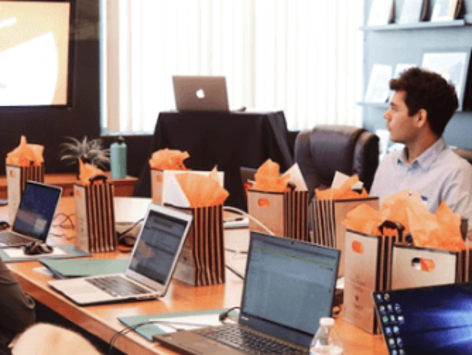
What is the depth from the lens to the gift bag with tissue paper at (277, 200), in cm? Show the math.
Opposite edges: (277, 162), (277, 235)
Actual span across the view ~ 23.0 cm
Span in the image = 235 - 162 = 73 px
Focal length ~ 930 px
Distance from the camera = focal length * actual span / span in the image = 930 * 23.0 / 73 = 293.0 cm
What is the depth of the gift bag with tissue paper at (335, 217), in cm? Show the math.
Opposite edges: (356, 175), (339, 275)
Actual span across the view ~ 28.9 cm
Span in the image = sqrt((356 - 339)**2 + (275 - 175)**2) = 101 px
Distance from the camera = focal length * actual span / span in the image = 930 * 28.9 / 101 = 266.1 cm
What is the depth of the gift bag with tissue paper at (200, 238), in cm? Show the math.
Opposite edges: (192, 170), (206, 285)
Actual span across the view ~ 31.9 cm
Span in the image = sqrt((206 - 192)**2 + (285 - 170)**2) = 116 px
Distance from the camera = focal length * actual span / span in the image = 930 * 31.9 / 116 = 255.8 cm
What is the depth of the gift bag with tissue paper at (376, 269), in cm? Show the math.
Opposite edges: (373, 208), (345, 320)
Actual span across the view ~ 25.9 cm
Span in the image = sqrt((373 - 345)**2 + (320 - 208)**2) = 115 px
Distance from the camera = focal length * actual span / span in the image = 930 * 25.9 / 115 = 209.5 cm
